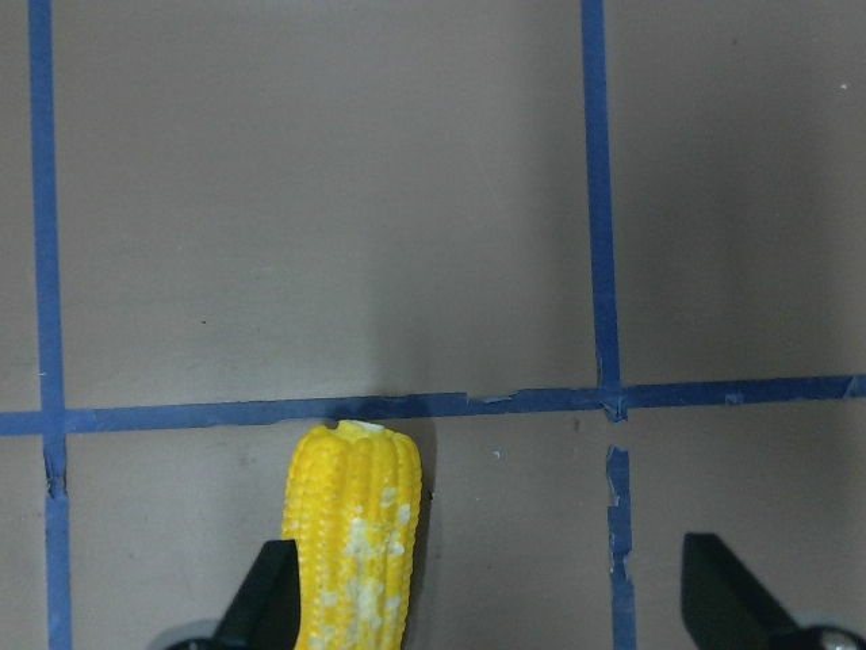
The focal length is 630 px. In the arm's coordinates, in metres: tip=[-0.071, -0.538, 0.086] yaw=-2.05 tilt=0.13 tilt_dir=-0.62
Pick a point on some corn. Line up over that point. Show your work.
Corn: at (353, 486)
Going straight down, the gripper lands at: (464, 478)
Offset right in the image ~ -0.039 m
Offset up in the image ~ 0.006 m
Image right, in the arm's axes = (cos(yaw), sin(yaw)) = (cos(-2.05), sin(-2.05)) = (-0.461, -0.887)
Image up, in the arm's axes = (-sin(yaw), cos(yaw)) = (0.887, -0.461)
Move = offset right * image right + offset up * image up = -0.039 * (-0.461, -0.887) + 0.006 * (0.887, -0.461) = (0.023, 0.032) m
New position = tip + move = (-0.071, -0.538) + (0.023, 0.032) = (-0.048, -0.506) m
Length of the move = sqrt(0.023**2 + 0.032**2) = 0.039 m
Lined up before the move (within 0.02 m)? 0.039 >= 0.02, so no
